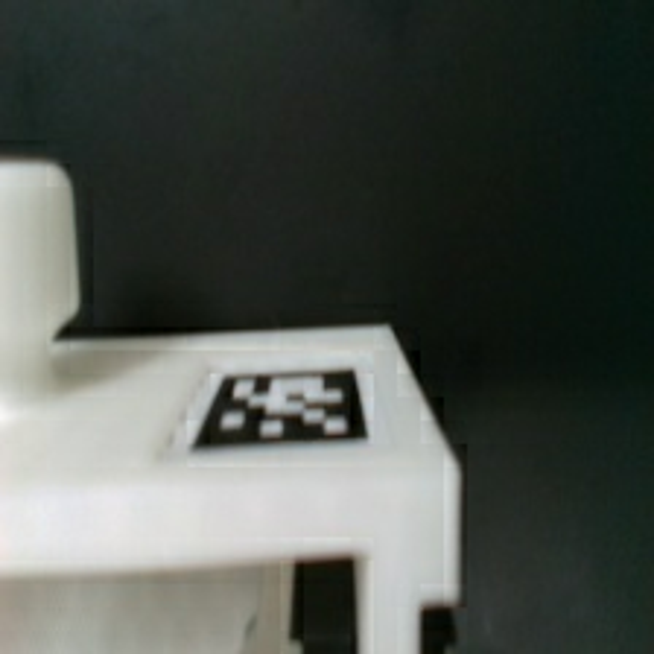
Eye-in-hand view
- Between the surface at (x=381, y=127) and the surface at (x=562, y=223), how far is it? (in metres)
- 0.042m
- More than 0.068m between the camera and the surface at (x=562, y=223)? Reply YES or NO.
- YES
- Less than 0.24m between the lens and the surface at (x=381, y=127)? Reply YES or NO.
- YES
